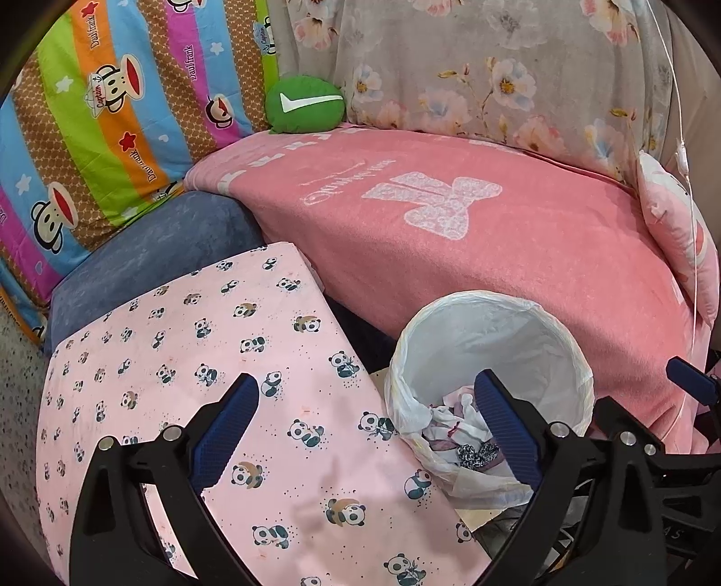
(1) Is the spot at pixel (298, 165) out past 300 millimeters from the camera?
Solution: Yes
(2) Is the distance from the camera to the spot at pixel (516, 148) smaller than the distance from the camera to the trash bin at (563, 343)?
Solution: No
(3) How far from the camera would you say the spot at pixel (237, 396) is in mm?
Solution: About 93 millimeters
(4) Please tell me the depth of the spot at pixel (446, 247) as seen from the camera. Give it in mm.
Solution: About 376 millimeters
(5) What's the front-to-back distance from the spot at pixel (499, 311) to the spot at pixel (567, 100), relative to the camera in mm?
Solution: About 148 millimeters
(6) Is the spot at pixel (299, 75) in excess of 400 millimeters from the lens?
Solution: Yes
